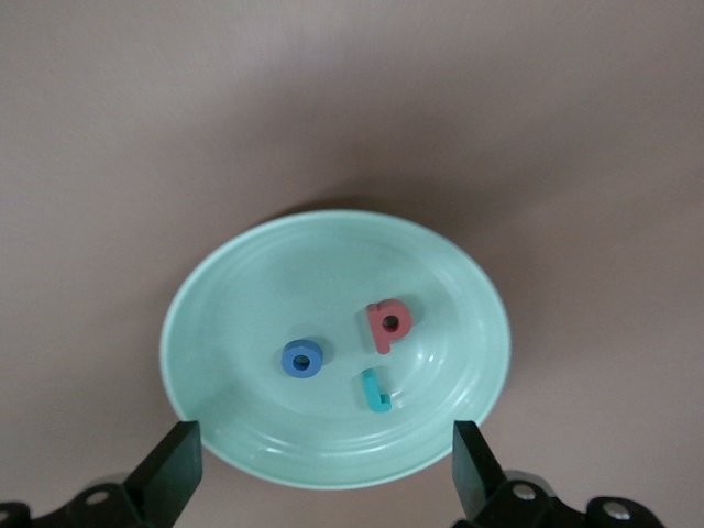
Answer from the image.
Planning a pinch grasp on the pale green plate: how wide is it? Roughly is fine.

Roughly 8 inches.

